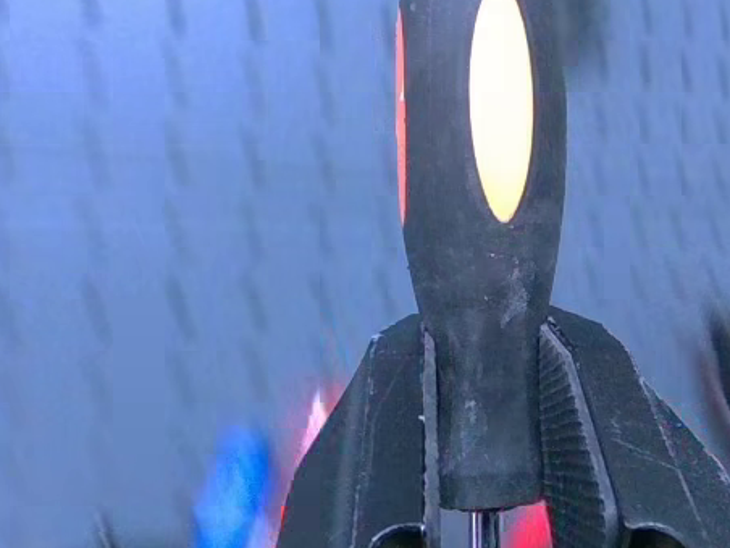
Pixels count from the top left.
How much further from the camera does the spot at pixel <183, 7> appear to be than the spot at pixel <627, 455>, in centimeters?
Something like 16.7cm.
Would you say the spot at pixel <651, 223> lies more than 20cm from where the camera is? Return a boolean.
true
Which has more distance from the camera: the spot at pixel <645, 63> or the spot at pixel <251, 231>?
The farther one is the spot at pixel <645, 63>.
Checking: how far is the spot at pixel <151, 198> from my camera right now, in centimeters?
The depth is 23.0cm.
